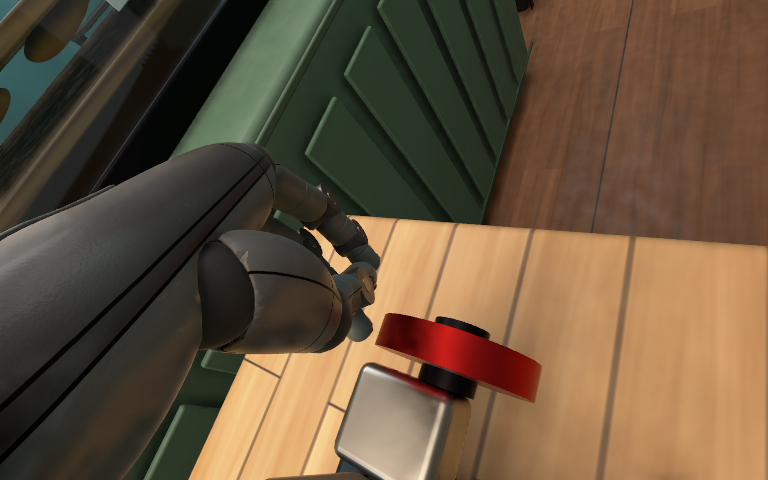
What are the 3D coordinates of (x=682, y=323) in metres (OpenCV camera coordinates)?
(0.213, 0.060, 0.254)

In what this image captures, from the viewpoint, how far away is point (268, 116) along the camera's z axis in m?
0.56

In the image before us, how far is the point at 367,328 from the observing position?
7.71 inches

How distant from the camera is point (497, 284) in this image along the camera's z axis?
0.34 meters

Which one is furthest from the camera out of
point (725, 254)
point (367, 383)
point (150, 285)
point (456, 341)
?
point (725, 254)

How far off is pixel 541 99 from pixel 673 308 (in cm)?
144.8

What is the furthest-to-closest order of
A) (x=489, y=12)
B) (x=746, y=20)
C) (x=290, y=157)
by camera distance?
(x=746, y=20)
(x=489, y=12)
(x=290, y=157)

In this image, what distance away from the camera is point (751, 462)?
209 millimetres

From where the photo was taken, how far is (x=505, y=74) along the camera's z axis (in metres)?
1.27

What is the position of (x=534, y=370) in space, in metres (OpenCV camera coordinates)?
(0.081, 0.070, 0.191)

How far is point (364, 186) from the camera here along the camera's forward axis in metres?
0.71

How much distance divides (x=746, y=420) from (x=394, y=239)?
0.32 meters

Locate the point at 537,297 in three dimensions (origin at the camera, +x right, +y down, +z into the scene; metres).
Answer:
(0.135, 0.051, 0.312)

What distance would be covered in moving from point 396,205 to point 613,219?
76.6cm

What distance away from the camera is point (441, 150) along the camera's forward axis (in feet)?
3.12

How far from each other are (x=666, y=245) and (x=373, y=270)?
243 mm

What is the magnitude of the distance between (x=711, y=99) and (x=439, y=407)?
1.49 metres

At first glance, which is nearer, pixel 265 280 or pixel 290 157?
pixel 265 280

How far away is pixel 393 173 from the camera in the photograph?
78.9 cm

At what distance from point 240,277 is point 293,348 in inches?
1.41

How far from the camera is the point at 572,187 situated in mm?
1242

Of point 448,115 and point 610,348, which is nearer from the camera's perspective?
point 610,348

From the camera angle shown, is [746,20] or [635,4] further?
[635,4]
